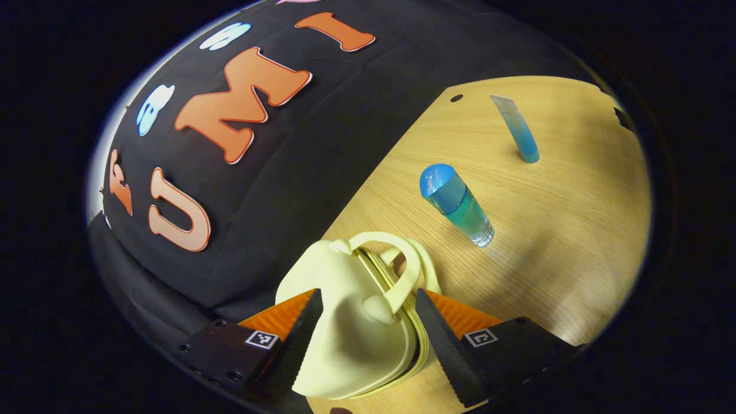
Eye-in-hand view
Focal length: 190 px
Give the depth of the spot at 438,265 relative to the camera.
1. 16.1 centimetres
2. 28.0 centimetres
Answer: 2. 28.0 centimetres
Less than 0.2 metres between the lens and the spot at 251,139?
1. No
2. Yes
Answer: 1. No
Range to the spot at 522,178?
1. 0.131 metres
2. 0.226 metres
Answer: 2. 0.226 metres
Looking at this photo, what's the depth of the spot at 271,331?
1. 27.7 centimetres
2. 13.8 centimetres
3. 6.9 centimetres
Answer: 3. 6.9 centimetres
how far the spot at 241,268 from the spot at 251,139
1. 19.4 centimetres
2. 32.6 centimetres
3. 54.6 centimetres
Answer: 3. 54.6 centimetres
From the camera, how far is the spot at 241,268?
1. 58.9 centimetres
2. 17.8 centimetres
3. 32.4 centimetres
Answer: 1. 58.9 centimetres
